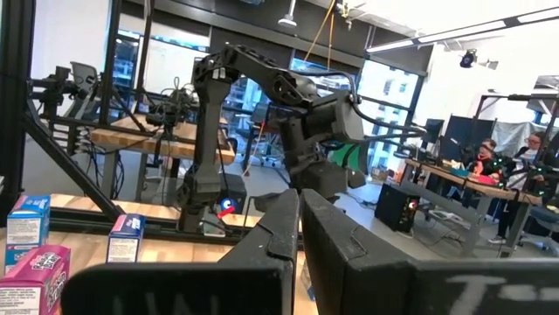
(1) Is 30 in more than the distance from the fingertips to the blue cereal box @ (127,233)? (yes/no)
Solution: yes
(2) What's the horizontal offset of the pink Raisin Bran cereal box @ (31,284) from the tool tip in this view? Round it.
Solution: 11 in left, approximately.
(3) how far forward along the gripper's axis is the pink Raisin Bran cereal box @ (31,284) relative to the finger tips
Round it.
Solution: Approximately 5 in.
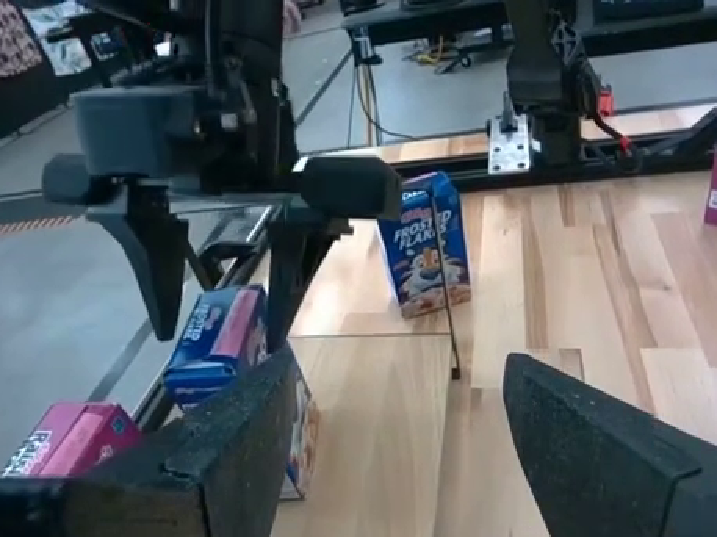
(4) Is 6 in more than the distance from the fingertips to the blue cereal box @ (415,260)? (yes/no)
Solution: no
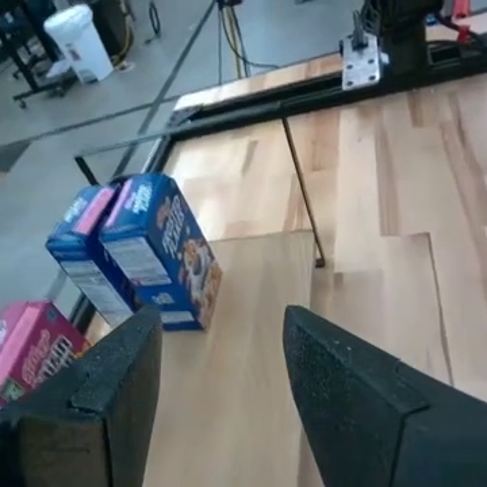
(5) Is 5.6 in more than the distance from the fingertips to the pink box @ (34,342)? (yes/no)
Solution: no
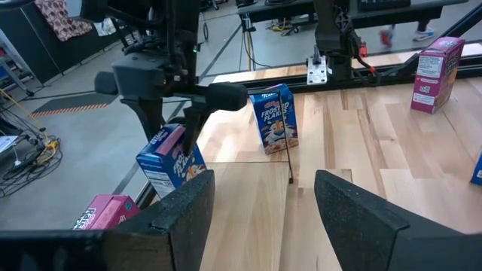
(6) Is 4 in more than the distance from the fingertips to the blue cereal box @ (169,168)? (yes/no)
Solution: no
